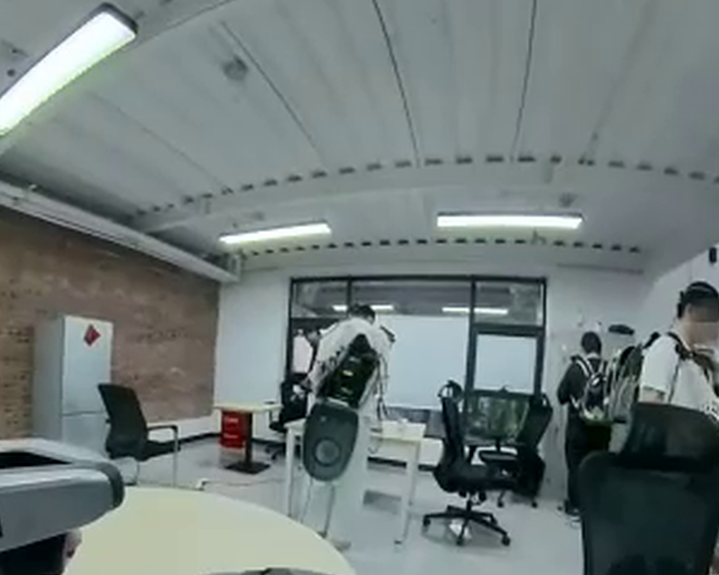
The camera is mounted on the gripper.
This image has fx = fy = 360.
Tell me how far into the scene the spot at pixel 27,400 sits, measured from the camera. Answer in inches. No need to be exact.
About 92in

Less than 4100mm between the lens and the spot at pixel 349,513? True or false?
True

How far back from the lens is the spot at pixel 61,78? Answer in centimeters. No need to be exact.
About 140cm

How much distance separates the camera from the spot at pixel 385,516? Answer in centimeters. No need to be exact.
About 270cm

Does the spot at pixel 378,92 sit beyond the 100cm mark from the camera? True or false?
True

